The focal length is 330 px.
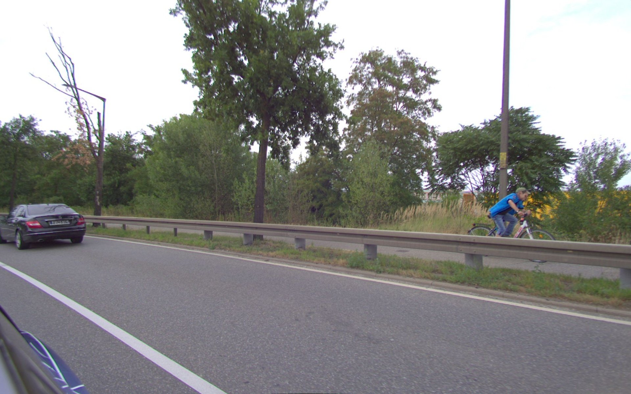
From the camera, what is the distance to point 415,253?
5939 mm

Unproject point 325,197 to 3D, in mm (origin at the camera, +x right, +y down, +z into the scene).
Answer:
(1123, 149, 24286)

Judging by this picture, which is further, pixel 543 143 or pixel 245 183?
pixel 245 183

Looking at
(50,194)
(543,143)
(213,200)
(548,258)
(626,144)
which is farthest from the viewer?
(50,194)

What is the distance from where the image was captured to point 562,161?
42.6 feet

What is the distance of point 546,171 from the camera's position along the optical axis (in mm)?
12450

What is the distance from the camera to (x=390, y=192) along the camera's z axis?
18532 millimetres

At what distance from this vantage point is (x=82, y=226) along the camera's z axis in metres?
10.2

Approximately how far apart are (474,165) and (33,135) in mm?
30172

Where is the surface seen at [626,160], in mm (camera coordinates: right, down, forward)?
(16215, -1754, 16848)

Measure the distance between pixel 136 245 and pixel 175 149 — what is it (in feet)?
31.2

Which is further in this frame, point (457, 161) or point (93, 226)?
point (457, 161)

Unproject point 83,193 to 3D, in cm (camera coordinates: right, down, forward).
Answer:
(-2676, -28, 3862)

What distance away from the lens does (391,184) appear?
18.8 meters

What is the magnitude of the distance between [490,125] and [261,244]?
11.7 m

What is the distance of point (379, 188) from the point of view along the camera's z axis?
16226mm

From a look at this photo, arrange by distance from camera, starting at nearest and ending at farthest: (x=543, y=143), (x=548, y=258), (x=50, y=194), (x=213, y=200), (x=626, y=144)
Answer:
1. (x=548, y=258)
2. (x=543, y=143)
3. (x=626, y=144)
4. (x=213, y=200)
5. (x=50, y=194)

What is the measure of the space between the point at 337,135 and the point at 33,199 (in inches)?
2280

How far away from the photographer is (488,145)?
1308 cm

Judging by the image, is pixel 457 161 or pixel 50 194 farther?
pixel 50 194

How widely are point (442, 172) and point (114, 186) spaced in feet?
122

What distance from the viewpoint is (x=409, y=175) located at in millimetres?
24052

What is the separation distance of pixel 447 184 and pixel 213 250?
34.3 feet
